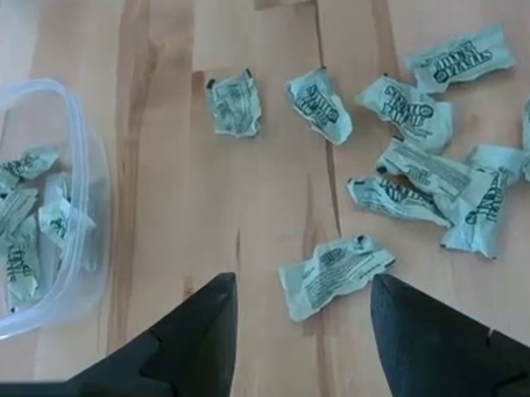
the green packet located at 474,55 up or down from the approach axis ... Up.
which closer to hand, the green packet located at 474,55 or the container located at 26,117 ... The green packet.
